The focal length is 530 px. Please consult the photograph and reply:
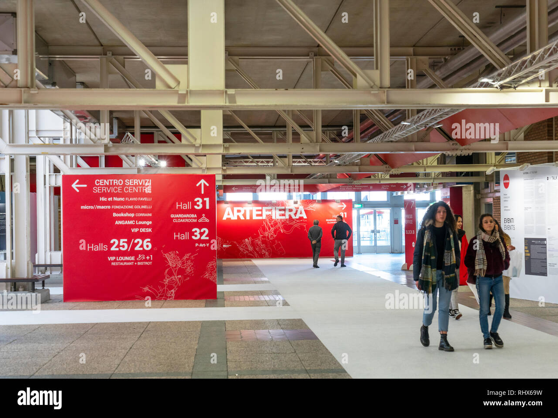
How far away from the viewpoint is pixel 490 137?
34.1ft

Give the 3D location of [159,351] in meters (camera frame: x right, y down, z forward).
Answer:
(-1.40, 1.67, 6.25)

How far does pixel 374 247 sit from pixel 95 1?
22.8 m

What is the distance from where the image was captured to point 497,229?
650cm

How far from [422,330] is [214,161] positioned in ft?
32.6

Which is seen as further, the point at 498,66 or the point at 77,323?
the point at 77,323

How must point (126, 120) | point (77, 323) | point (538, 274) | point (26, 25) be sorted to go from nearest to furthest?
point (26, 25) < point (77, 323) < point (538, 274) < point (126, 120)

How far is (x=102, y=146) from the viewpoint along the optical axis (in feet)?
36.0

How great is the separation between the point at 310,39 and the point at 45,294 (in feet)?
23.3

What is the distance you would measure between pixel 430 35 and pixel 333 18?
1.98 m

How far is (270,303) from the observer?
10.0 m

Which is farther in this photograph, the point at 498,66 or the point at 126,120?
the point at 126,120

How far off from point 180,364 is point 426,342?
9.39 ft

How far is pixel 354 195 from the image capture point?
27603mm

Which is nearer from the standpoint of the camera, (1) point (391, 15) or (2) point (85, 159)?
(1) point (391, 15)

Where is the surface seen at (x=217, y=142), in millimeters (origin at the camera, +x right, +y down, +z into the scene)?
(-1330, -1438, 11518)

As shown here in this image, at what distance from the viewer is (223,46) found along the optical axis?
19.4 feet

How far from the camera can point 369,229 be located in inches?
1071

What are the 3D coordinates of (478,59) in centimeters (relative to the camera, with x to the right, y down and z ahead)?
(352, -265, 940)

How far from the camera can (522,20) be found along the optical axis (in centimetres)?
763

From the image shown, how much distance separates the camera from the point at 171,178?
1043cm

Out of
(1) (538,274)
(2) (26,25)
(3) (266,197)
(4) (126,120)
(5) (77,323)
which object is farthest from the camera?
(3) (266,197)

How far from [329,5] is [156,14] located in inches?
106
